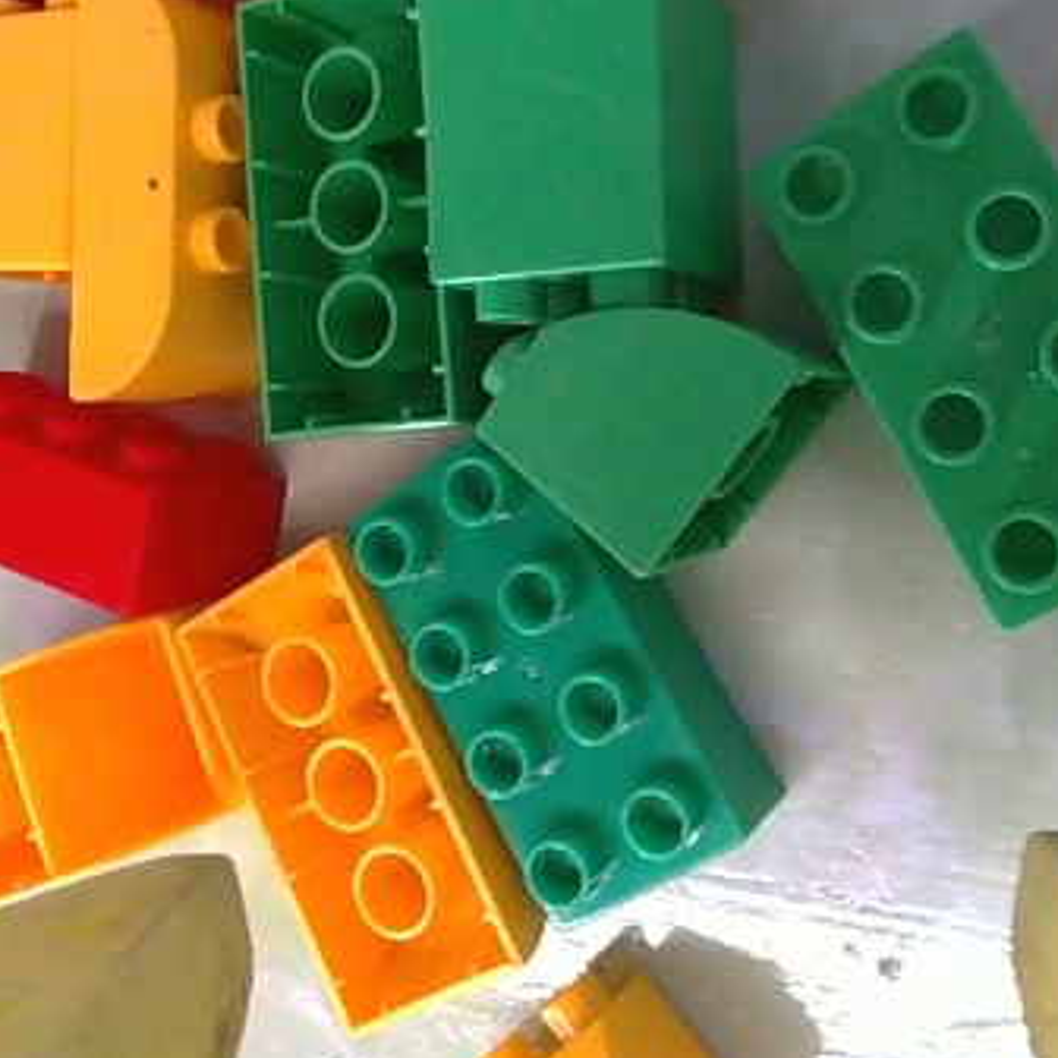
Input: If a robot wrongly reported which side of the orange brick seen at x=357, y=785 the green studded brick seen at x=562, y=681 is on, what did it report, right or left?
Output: Left.
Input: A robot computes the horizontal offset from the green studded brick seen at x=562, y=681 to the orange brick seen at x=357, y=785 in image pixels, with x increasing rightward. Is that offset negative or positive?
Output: Negative.
